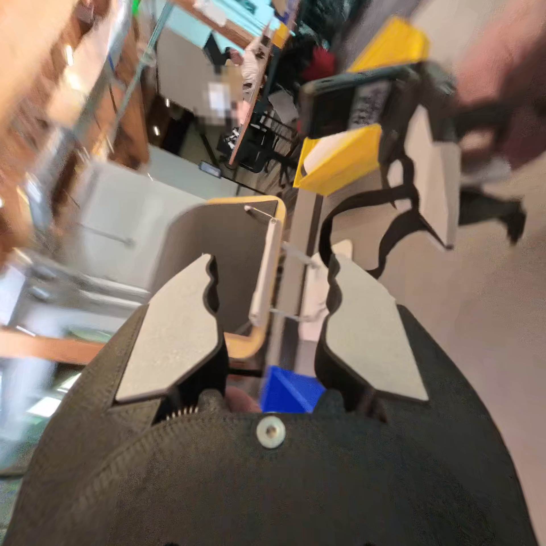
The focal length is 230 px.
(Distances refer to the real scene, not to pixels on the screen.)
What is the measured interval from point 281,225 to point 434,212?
33.8 centimetres

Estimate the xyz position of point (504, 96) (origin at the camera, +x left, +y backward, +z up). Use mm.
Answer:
(-153, -151, 117)

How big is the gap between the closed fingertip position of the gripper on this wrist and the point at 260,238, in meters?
0.332

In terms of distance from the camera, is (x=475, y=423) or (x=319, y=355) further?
(x=319, y=355)

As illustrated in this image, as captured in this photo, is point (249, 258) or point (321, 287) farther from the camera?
point (321, 287)

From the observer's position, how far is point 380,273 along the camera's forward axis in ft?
1.180

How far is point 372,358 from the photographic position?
0.224 feet

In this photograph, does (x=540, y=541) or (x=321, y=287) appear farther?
(x=321, y=287)

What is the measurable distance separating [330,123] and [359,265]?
0.963 ft

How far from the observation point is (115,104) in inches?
176.72

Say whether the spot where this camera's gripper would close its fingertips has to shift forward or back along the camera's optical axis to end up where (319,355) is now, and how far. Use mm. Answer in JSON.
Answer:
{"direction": "back", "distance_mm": 67}

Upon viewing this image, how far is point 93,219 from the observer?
4080 millimetres

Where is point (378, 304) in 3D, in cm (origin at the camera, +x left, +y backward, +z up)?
(-4.0, -8.8, -1.2)

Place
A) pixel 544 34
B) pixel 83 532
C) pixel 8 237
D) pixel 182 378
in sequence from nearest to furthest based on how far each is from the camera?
pixel 83 532 → pixel 182 378 → pixel 544 34 → pixel 8 237

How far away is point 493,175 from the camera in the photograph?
0.490ft

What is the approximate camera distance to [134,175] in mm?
4450

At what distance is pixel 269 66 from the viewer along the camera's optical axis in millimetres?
2372

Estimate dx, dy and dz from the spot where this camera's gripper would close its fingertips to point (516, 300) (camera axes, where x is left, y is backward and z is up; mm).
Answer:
(-245, -88, -38)

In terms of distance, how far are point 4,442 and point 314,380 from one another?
4.461 meters

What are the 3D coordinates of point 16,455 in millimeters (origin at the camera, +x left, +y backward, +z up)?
(3488, -3110, -2476)

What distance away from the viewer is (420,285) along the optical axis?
32.9 centimetres

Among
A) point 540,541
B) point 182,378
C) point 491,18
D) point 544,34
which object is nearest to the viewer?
point 182,378

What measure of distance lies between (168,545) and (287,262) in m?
0.750

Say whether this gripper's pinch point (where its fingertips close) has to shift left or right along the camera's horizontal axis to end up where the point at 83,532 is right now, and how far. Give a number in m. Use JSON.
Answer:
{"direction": "left", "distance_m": 0.031}

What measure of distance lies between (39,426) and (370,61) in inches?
219.49

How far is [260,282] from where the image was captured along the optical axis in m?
0.417

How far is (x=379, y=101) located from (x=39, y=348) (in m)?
3.076
